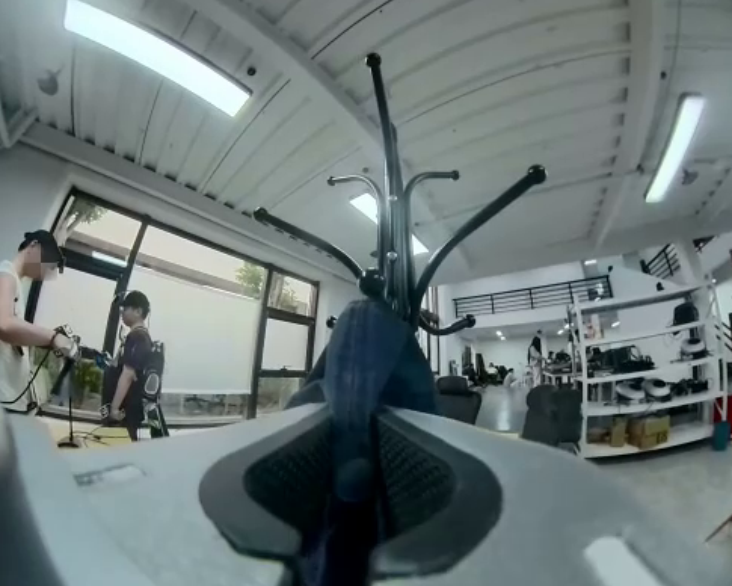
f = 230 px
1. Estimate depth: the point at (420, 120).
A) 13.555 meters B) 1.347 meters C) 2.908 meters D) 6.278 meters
B) 1.347 meters
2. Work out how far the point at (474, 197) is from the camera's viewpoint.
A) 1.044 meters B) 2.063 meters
B) 2.063 meters
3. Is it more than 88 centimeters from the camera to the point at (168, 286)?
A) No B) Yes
B) Yes
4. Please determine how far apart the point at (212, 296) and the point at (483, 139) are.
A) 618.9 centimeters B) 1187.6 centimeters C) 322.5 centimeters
C) 322.5 centimeters
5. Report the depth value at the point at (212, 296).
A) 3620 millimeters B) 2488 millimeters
B) 2488 millimeters
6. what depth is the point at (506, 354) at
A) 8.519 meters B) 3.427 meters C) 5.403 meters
C) 5.403 meters
